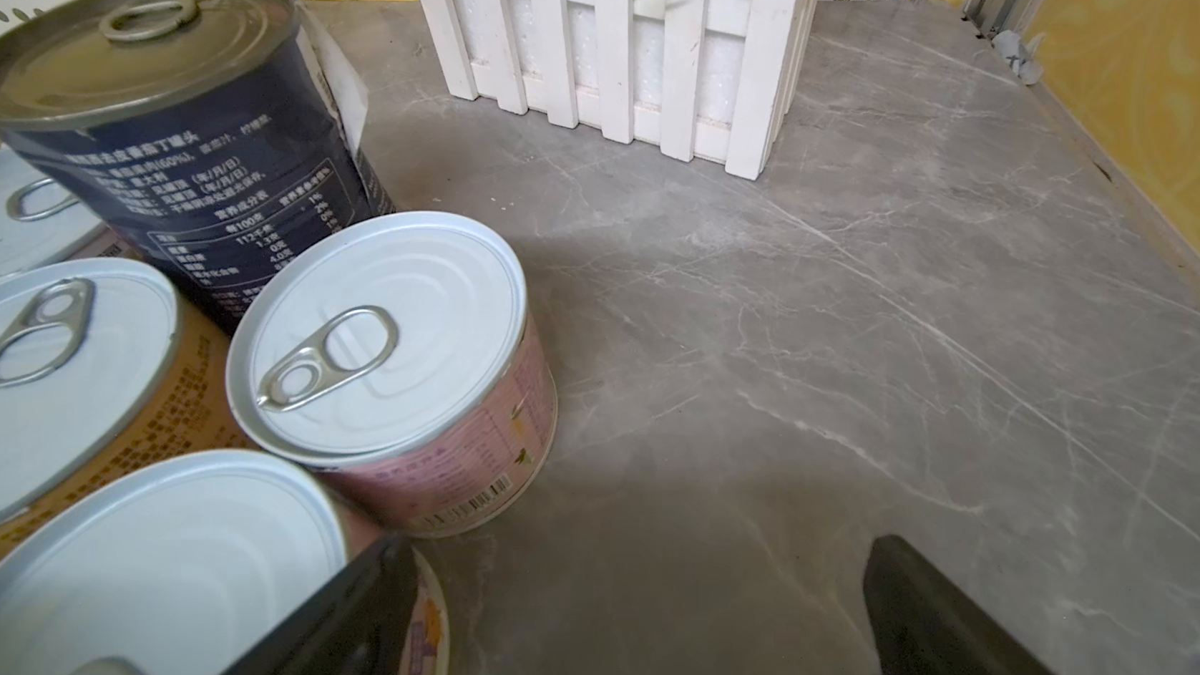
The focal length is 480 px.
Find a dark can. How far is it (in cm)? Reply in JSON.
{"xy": [160, 95], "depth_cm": 11.1}
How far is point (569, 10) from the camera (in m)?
0.243
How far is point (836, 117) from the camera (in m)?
0.296
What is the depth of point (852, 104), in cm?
30.4
